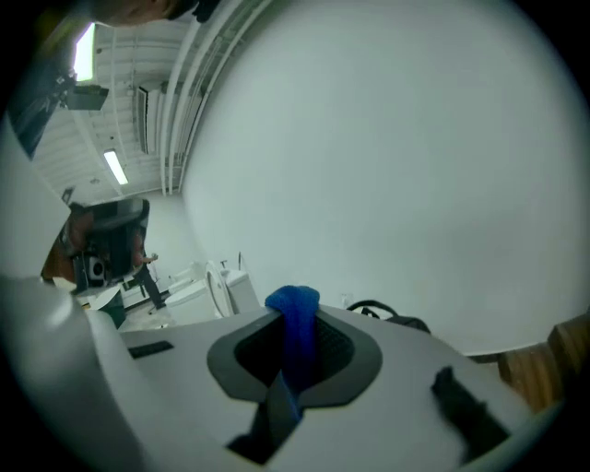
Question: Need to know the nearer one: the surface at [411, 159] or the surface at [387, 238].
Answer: surface at [411, 159]

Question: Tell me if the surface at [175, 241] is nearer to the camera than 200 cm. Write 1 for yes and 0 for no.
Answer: 0

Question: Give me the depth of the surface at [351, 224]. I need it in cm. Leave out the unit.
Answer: 59.8

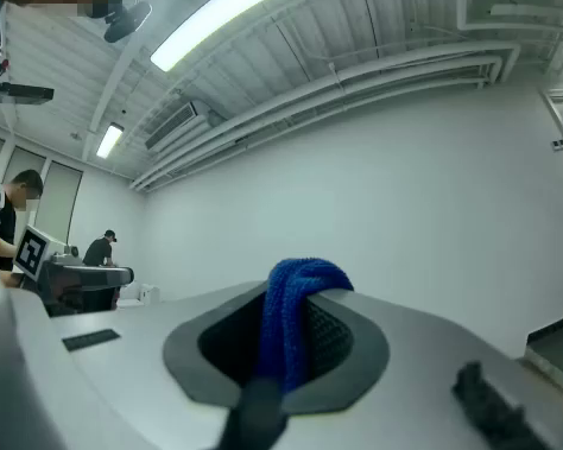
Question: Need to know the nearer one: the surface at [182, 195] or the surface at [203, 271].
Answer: surface at [203, 271]

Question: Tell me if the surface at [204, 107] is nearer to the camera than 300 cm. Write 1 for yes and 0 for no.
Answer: 1

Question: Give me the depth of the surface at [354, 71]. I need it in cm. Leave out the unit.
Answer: 101.4

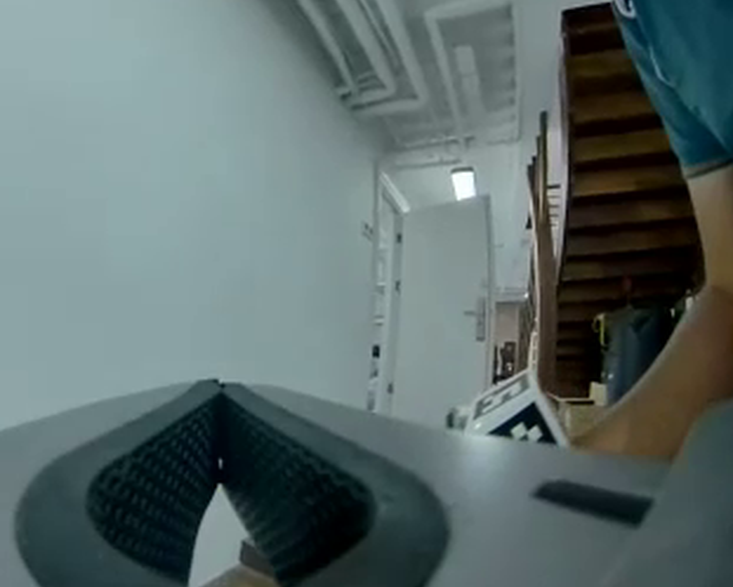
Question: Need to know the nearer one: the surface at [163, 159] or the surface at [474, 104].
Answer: surface at [163, 159]

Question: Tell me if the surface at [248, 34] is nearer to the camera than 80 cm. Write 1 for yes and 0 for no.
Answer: 0

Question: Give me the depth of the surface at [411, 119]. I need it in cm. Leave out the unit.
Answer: 288.5

